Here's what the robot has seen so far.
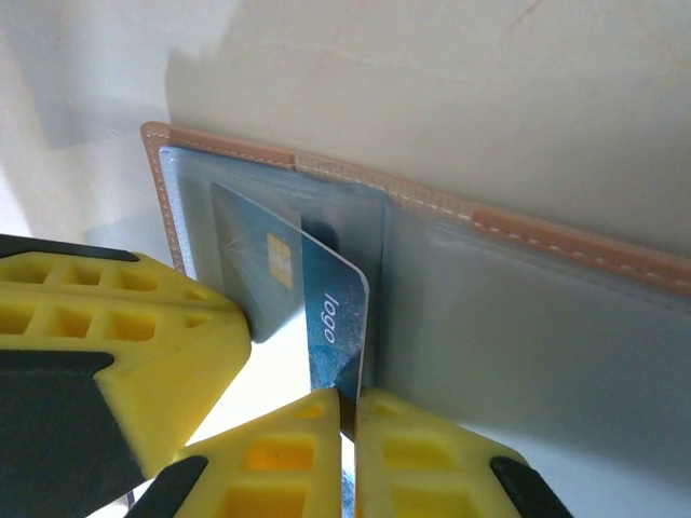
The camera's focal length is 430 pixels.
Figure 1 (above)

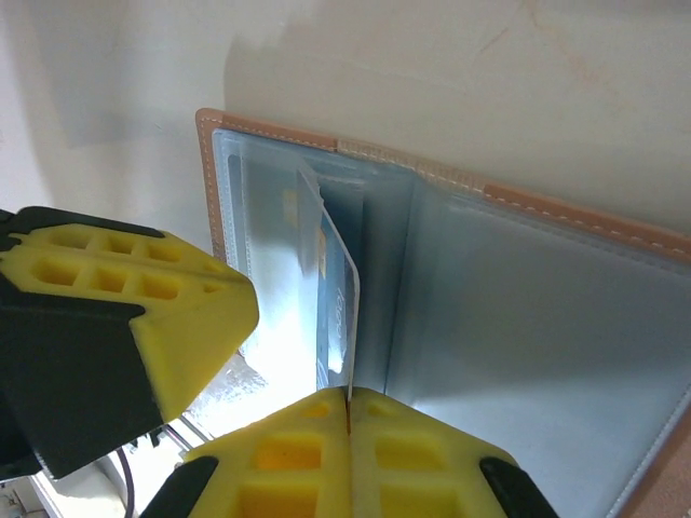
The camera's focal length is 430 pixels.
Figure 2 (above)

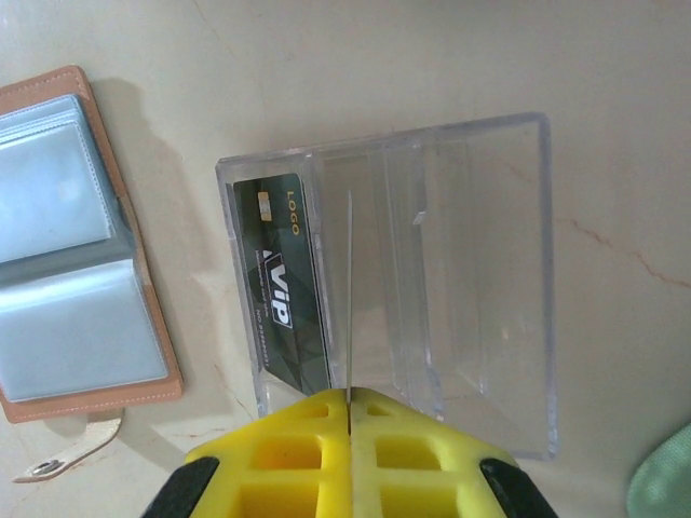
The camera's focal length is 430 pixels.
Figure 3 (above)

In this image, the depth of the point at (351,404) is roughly 8.1 cm.
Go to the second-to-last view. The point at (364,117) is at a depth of 10.7 cm.
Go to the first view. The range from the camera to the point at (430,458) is 7.2 cm.
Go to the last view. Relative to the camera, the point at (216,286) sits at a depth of 19.8 cm.
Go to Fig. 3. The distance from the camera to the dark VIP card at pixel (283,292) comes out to 15.9 cm.
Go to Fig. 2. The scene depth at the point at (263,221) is 14.6 cm.
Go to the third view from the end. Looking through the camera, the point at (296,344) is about 10.6 cm away.
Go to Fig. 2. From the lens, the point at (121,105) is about 18.6 cm away.
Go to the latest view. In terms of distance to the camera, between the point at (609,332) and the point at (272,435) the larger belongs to the point at (609,332).
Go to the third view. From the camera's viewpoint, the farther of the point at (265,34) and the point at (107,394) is the point at (107,394).
